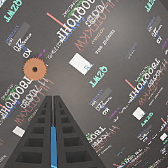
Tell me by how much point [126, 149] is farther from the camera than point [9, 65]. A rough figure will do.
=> 14 centimeters
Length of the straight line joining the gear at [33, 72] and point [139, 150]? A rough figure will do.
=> 38 centimeters
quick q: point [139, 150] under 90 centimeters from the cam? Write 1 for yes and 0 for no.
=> 1
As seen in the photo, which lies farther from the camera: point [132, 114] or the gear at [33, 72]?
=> point [132, 114]
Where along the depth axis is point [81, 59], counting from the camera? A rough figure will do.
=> 22 centimeters
